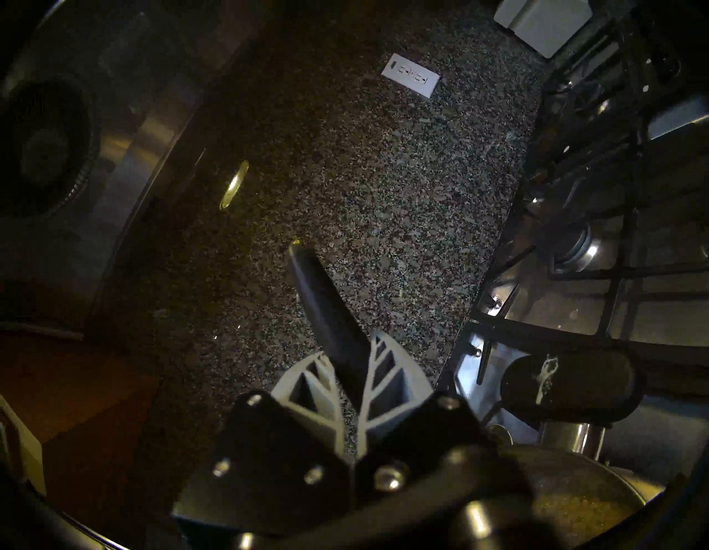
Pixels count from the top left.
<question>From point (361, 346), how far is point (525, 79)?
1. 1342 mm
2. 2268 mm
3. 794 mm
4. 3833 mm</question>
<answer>3.</answer>
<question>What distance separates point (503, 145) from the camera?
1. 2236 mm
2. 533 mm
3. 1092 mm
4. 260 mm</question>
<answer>2.</answer>
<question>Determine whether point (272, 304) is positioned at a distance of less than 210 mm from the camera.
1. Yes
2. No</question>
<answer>2.</answer>
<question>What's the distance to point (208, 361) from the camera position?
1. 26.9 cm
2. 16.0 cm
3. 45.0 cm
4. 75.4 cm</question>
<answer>3.</answer>
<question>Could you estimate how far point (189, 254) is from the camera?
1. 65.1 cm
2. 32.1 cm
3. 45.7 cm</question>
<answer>3.</answer>
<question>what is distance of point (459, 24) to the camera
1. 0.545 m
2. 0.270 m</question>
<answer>1.</answer>
